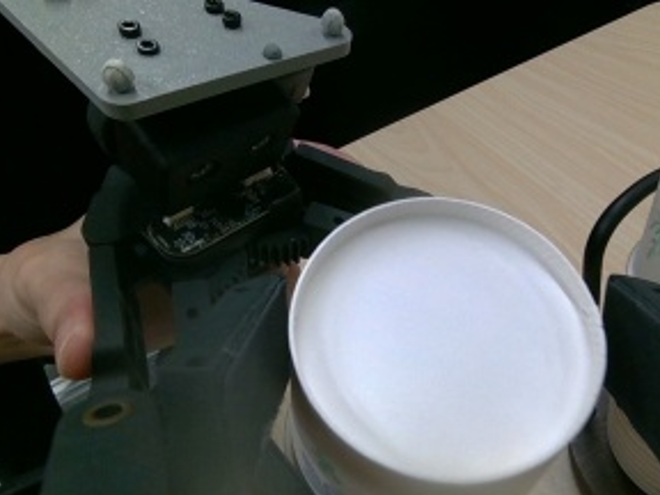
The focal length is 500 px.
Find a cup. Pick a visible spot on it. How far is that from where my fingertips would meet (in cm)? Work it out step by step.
Where the fingertips would meet: at (439, 303), depth ≈ 11.2 cm
Cup: at (445, 326), depth ≈ 8.7 cm
Ahead = object depth − fingertip depth = 8.7 − 11.2 = -2.5 cm
Right of the fingertips ≈ -0.1 cm
Down from the fingertips ≈ 0.3 cm
Distance = √(ahead² + right² + down²) = √((-2.5)² + (-0.1)² + 0.3²) = 2.5 cm
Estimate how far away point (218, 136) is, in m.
0.132
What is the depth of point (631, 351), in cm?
8.8
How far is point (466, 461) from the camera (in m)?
0.075
